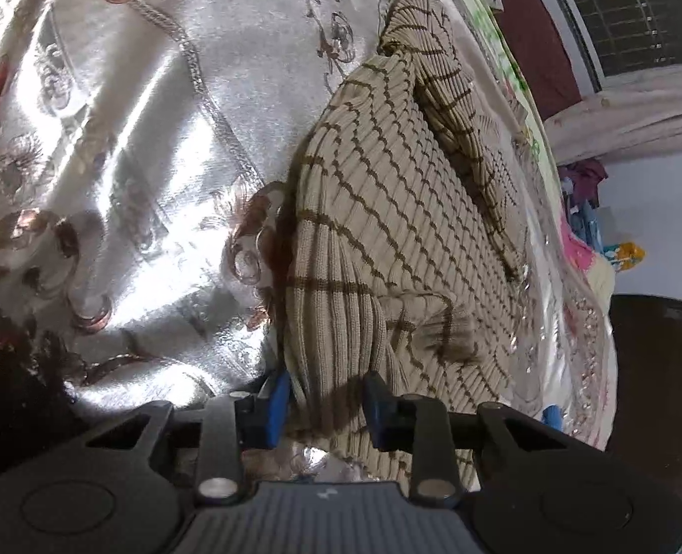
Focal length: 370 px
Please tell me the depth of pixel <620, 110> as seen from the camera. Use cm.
147 cm.
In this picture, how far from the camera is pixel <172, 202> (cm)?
13 cm.
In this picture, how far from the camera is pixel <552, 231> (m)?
0.89 m.
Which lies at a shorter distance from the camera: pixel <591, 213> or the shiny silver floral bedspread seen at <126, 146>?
The shiny silver floral bedspread seen at <126, 146>.
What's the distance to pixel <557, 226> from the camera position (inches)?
39 in.
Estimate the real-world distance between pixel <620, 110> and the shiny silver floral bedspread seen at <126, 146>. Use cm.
231 cm.
